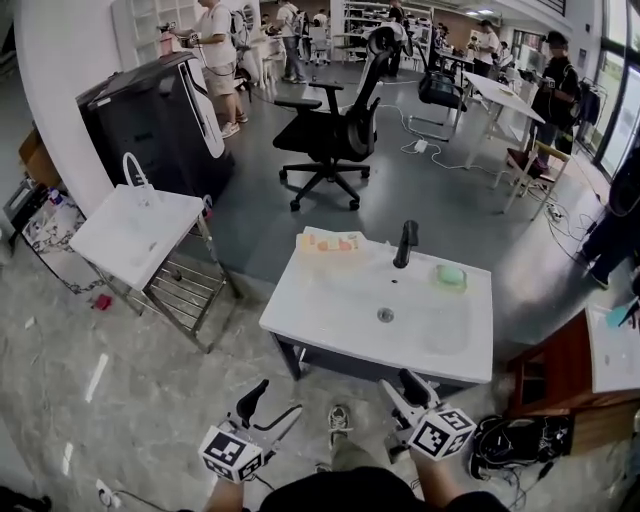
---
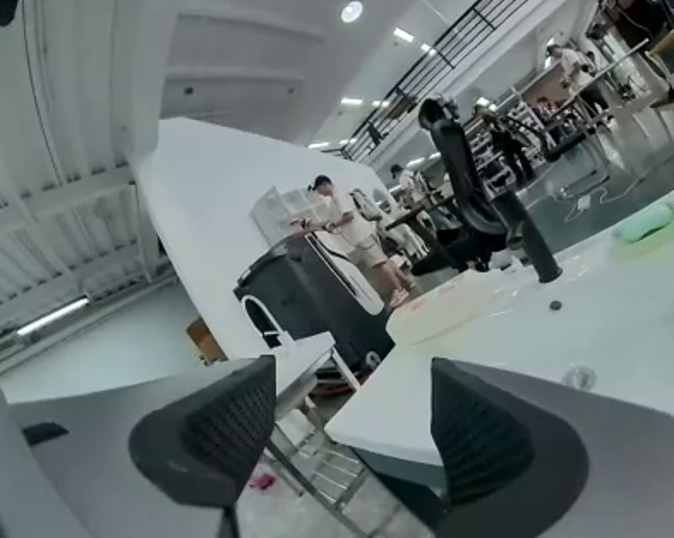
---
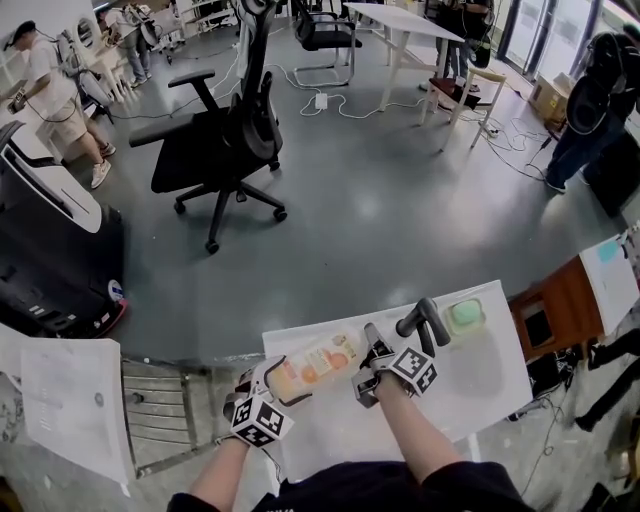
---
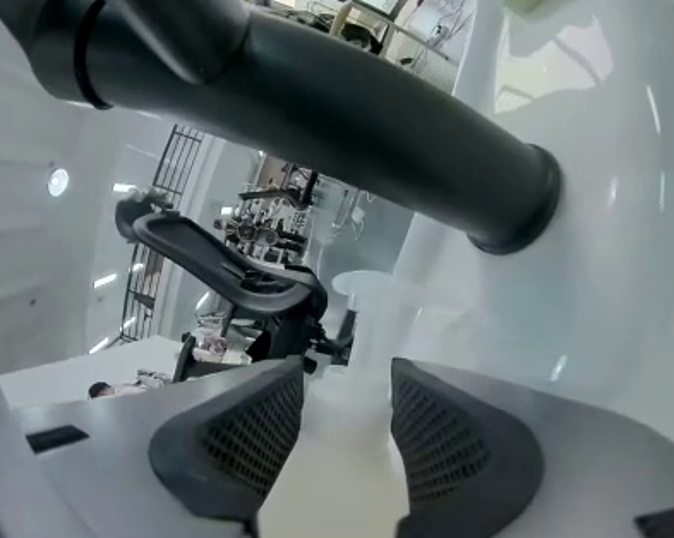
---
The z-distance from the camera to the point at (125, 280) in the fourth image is 5.3 m.
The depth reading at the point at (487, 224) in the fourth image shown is 0.1 m.
